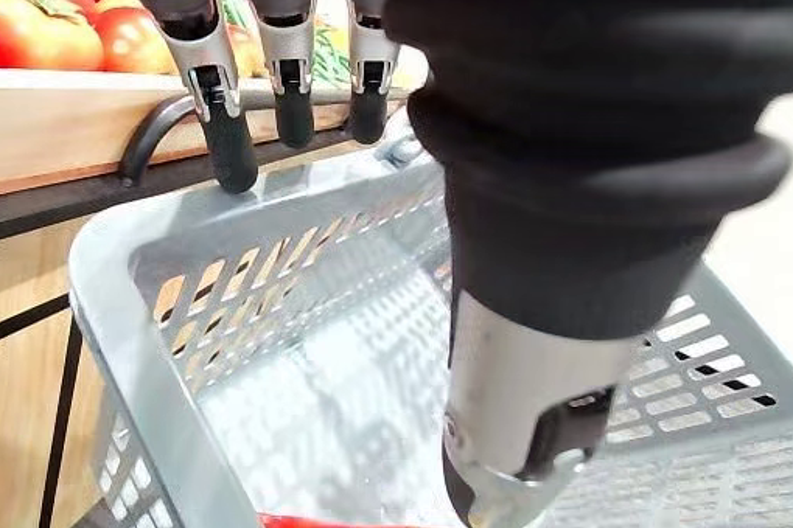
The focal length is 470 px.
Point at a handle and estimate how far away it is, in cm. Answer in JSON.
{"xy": [229, 142], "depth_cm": 14.4}
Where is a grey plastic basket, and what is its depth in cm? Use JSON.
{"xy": [311, 348], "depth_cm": 34.4}
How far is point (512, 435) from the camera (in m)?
0.090
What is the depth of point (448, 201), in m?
0.077
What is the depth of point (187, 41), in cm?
11.8
